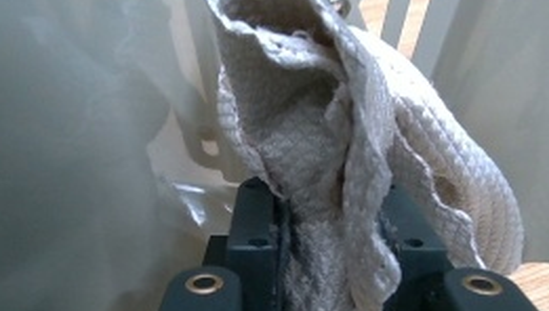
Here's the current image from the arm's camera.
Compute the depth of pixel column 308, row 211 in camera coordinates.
~3.6 inches.
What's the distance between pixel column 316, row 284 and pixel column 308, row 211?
~0.6 inches.
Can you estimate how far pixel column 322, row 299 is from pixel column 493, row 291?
~1.2 inches.
